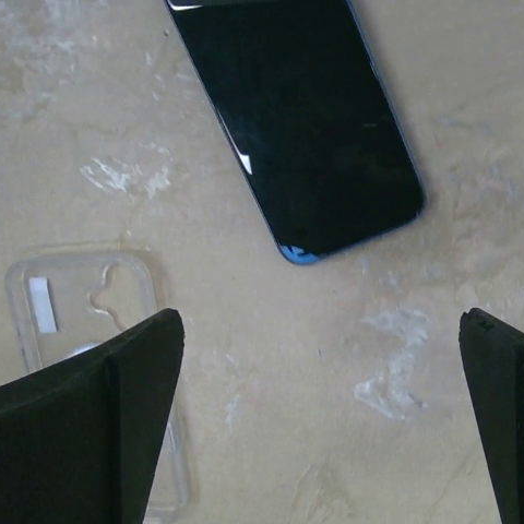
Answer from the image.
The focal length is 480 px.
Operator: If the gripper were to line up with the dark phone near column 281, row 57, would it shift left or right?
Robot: left
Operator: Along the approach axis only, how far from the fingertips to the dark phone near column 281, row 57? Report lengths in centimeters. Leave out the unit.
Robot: 11.3
